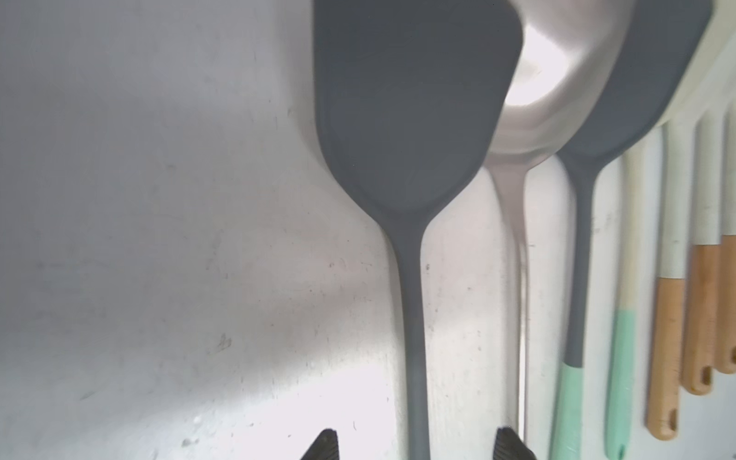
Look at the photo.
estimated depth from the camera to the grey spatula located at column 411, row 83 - 5.0 inches
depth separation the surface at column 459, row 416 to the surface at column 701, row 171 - 2.6 inches
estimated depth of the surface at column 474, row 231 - 6.5 inches
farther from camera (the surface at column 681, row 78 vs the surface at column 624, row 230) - The surface at column 624, row 230
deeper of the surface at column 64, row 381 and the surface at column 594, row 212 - The surface at column 594, row 212
